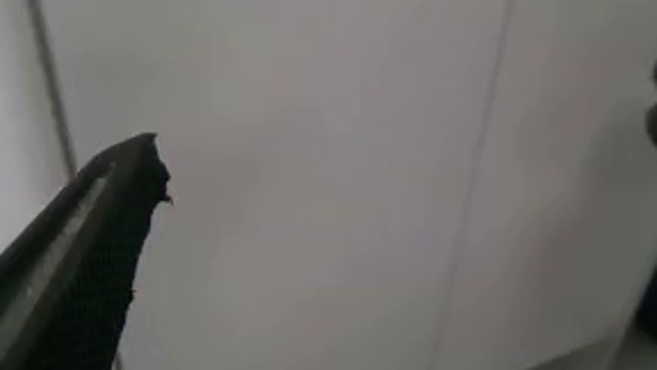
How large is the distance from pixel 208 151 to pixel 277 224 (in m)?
0.067

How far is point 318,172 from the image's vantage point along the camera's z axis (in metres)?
0.373

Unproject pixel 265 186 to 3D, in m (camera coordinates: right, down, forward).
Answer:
(-0.030, 0.000, 0.362)

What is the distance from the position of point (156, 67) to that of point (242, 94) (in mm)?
42

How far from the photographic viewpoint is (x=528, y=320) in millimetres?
605

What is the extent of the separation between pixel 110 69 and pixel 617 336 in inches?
24.23

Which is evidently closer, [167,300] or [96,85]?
[96,85]

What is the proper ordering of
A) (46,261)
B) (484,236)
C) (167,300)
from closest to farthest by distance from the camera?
1. (46,261)
2. (167,300)
3. (484,236)

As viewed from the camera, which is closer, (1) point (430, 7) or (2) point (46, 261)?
(2) point (46, 261)

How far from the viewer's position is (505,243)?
0.506m

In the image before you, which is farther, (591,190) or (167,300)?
(591,190)

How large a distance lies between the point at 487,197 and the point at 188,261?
193mm

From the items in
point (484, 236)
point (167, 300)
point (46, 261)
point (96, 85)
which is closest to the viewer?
point (46, 261)

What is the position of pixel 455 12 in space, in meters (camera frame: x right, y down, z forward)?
(0.061, -0.083, 0.353)

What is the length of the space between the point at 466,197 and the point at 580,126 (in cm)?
8.8

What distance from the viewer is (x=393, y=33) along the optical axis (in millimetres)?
343

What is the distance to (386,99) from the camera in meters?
0.367

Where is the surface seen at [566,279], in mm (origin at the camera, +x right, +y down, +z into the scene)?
(195, 77, 593)

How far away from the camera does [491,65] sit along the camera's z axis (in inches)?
15.24

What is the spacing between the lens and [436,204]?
43.9cm

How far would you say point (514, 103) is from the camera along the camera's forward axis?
41.4cm

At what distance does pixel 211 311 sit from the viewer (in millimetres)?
398

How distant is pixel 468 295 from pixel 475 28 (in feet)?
0.750
